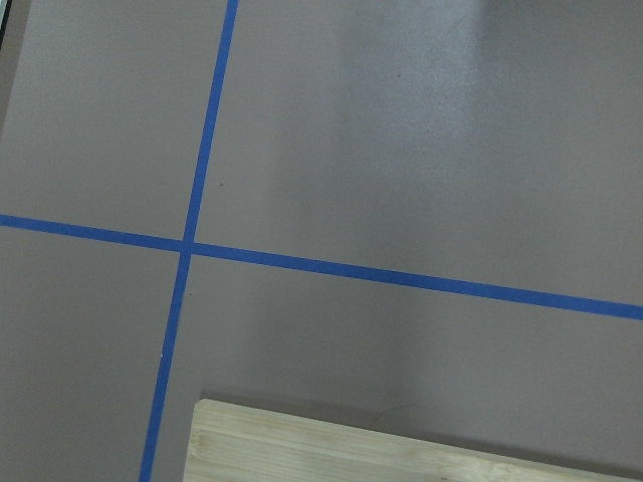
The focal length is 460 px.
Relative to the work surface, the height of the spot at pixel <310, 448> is 0.7 in.
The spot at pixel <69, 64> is 0.0 in above the work surface.
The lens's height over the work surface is 14.7 in.
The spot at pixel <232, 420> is 0.7 in above the work surface.
